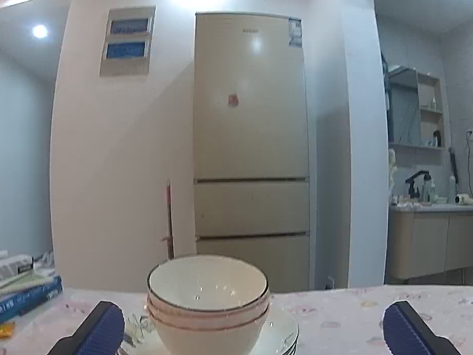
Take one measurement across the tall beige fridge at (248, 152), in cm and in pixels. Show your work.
Actual size: about 51.7 cm
Endpoints: (193, 153), (308, 151)
Apparent size = sqrt((308 - 193)^2 + (153 - 151)^2) = 115 px
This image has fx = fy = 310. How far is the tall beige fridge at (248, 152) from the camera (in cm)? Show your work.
Depth = focal length * actual size / apparent size = 310 * 51.7 / 115 = 139.4 cm
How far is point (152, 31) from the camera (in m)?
1.68
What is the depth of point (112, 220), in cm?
171.7
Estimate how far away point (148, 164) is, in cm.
173.7
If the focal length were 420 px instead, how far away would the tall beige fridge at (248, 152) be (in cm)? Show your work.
Depth = focal length * actual size / apparent size = 420 * 51.7 / 115 = 188.8 cm
